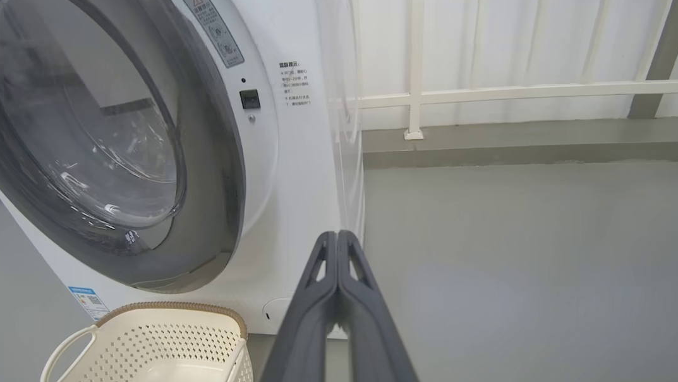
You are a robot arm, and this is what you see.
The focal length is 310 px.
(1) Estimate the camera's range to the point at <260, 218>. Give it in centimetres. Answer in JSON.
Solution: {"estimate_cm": 42.6}
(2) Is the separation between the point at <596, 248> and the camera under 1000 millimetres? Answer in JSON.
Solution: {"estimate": true}
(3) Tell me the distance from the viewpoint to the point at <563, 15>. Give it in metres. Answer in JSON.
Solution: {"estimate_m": 0.969}
